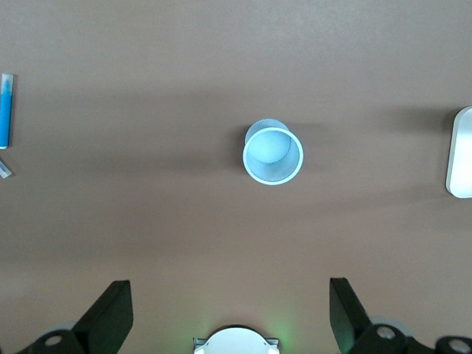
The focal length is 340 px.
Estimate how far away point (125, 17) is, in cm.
52.6
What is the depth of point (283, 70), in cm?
55.5
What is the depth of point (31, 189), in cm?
61.8
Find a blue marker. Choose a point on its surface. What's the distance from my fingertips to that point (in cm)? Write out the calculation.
Where the fingertips would meet: pixel (231, 284), depth ~ 16.4 cm
Blue marker: pixel (4, 117), depth ~ 56.5 cm
Forward = object depth - fingertip depth = 56.5 - 16.4 = 40.1 cm
Right of the fingertips ~ -41.1 cm
Down from the fingertips ~ -13.5 cm
Distance = sqrt(forward**2 + right**2 + down**2) = sqrt(40.1**2 + (-41.1)**2 + (-13.5)**2) = 59.0 cm
